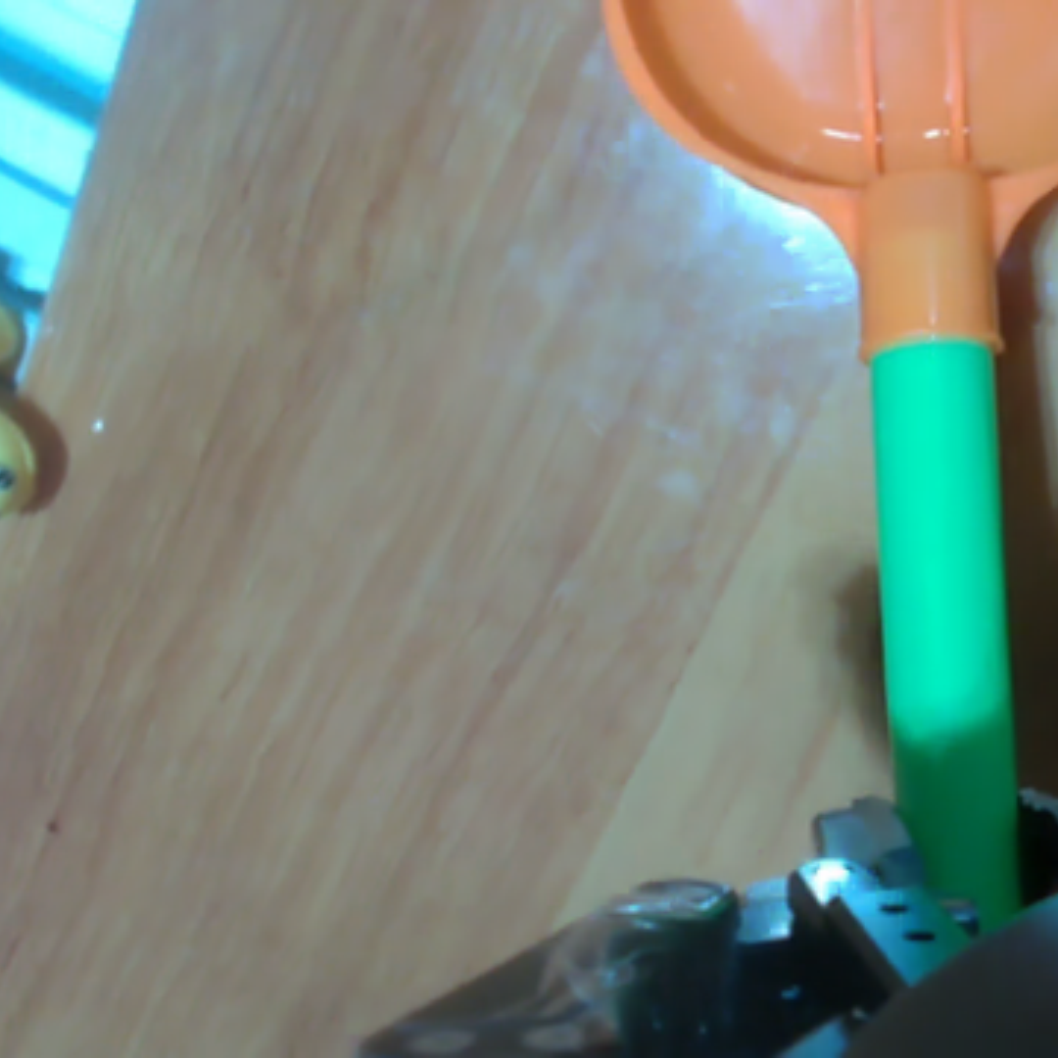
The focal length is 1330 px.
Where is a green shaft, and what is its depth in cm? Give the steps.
Location: (938, 415)
Opposite edges: (885, 637), (1006, 630)
Size in the image = √((1006 - 885)² + (637 - 630)²) = 121 px
Actual size ≈ 1.6 cm
Depth = focal length · actual size / size in the image = 1330 · 1.6 / 121 = 17.6 cm
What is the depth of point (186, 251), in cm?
28.9
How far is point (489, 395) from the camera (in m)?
0.28
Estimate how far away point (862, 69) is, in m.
0.21
